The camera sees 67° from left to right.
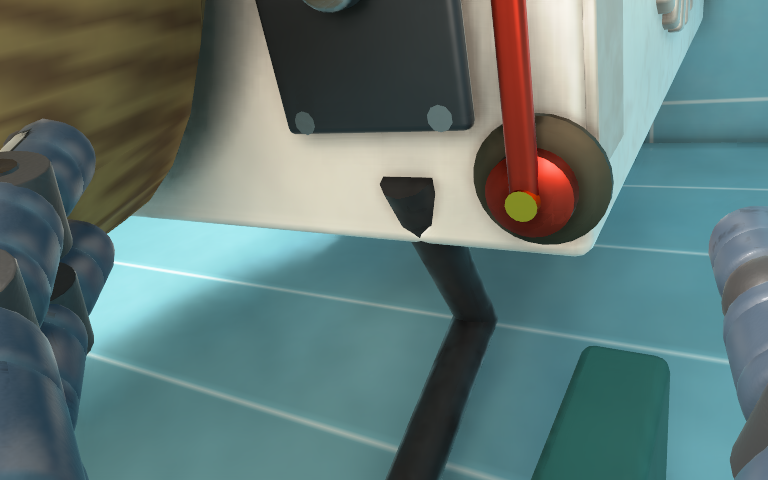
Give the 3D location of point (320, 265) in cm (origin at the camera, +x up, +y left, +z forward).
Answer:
(-4.2, 10.4, 94.7)

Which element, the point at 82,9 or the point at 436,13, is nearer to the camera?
the point at 82,9

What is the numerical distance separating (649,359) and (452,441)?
0.179 meters

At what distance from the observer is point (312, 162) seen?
46.9cm

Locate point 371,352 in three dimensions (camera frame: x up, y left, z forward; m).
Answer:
(-0.138, 0.015, 0.712)

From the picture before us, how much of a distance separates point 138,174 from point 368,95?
169 mm

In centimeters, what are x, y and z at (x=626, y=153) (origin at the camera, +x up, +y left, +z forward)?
(7.0, -19.7, 46.9)

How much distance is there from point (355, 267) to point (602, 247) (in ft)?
1.218

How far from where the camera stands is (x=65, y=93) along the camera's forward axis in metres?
0.288

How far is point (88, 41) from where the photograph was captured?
28.9 cm

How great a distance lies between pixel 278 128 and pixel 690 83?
0.913 meters

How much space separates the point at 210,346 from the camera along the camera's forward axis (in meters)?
0.792

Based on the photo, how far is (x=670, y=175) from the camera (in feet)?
3.300

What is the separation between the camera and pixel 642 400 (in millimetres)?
366

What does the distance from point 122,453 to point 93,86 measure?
0.474 meters

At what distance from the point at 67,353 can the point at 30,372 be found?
4.1cm

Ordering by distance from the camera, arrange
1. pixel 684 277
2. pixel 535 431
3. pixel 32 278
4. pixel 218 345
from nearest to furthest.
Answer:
pixel 32 278 → pixel 535 431 → pixel 684 277 → pixel 218 345

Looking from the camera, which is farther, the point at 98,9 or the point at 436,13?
the point at 436,13

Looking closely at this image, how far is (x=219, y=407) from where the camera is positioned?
0.672m

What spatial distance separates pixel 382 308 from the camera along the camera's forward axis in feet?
2.614

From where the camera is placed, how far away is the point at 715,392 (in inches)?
21.85

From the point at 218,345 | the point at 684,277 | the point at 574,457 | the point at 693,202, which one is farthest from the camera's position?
the point at 693,202

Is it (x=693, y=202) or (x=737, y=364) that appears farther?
(x=693, y=202)
